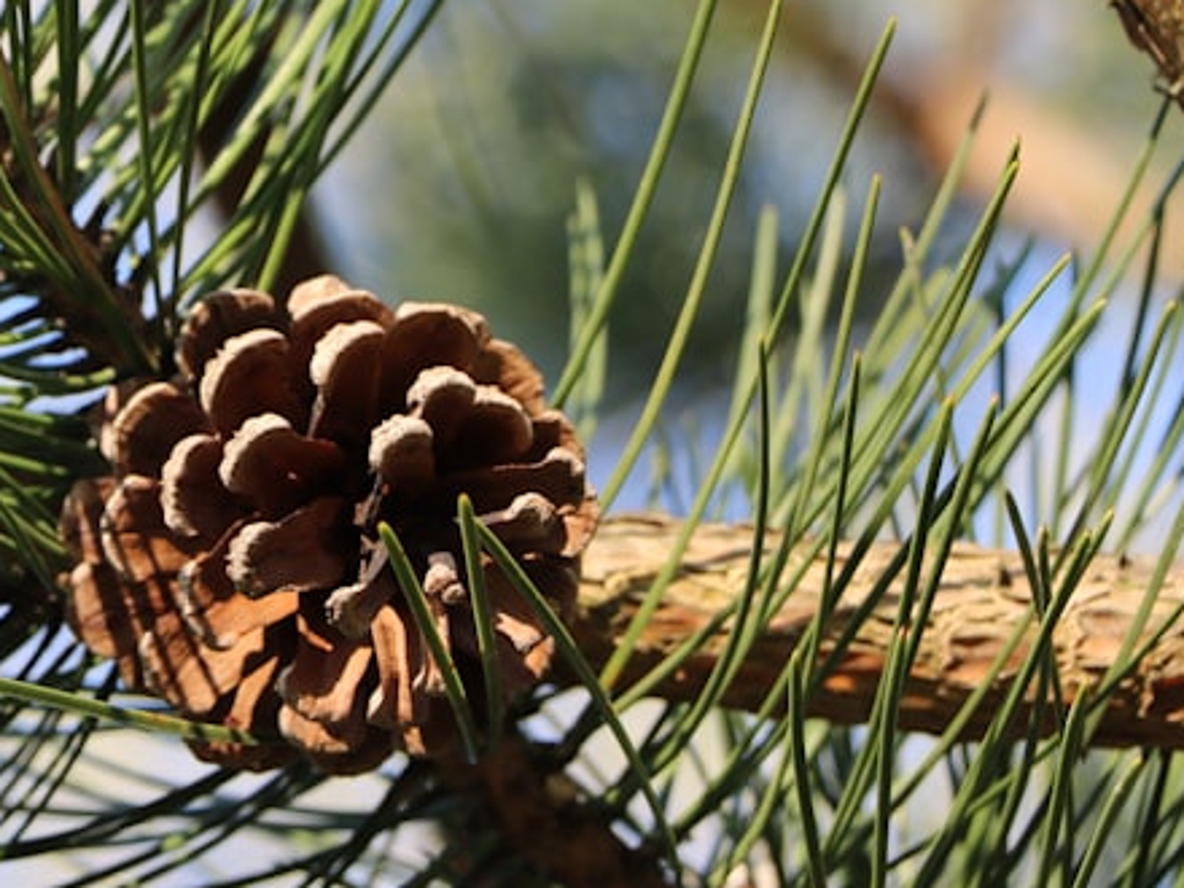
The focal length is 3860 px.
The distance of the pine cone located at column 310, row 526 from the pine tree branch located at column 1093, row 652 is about 88 mm.
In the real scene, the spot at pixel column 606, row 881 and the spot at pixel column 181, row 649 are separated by 68 mm, point to point.
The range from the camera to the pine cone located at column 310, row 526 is 402 mm.
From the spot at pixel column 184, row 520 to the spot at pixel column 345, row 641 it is 21 mm.
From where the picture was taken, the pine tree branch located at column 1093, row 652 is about 420 mm away.
